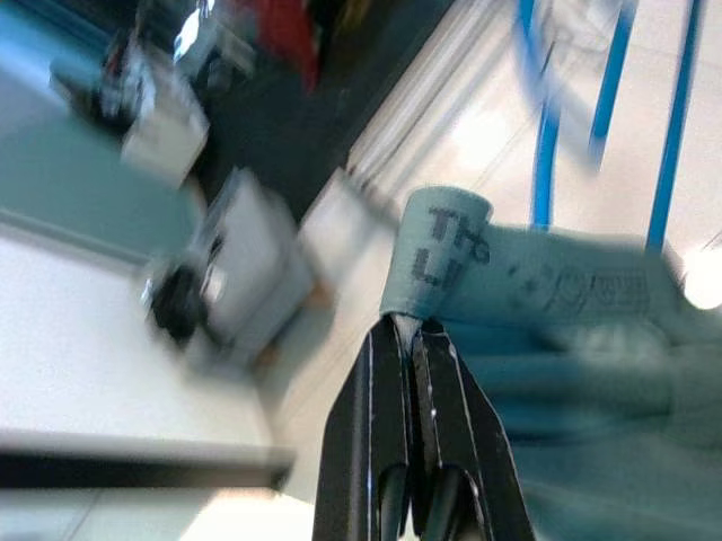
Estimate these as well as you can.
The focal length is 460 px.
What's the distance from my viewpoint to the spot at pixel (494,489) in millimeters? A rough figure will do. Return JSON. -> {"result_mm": 65}
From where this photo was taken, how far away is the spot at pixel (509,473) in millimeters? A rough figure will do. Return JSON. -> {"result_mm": 68}
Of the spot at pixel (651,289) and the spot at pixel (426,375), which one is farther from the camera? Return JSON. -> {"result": "spot at pixel (651,289)"}
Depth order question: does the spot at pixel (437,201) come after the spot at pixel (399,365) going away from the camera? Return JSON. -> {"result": true}
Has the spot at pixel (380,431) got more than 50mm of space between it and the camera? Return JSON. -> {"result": true}
